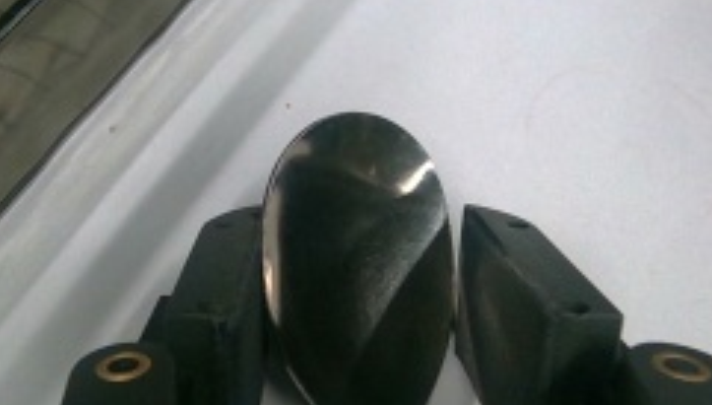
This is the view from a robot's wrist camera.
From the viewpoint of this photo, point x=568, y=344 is 7 cm away.
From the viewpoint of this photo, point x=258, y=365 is 8 cm away.
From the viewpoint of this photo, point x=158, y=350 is 7 cm away.
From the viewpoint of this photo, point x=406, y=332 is 9 cm away.
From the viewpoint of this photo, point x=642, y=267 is 12 cm away.
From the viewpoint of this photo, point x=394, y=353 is 9 cm away.
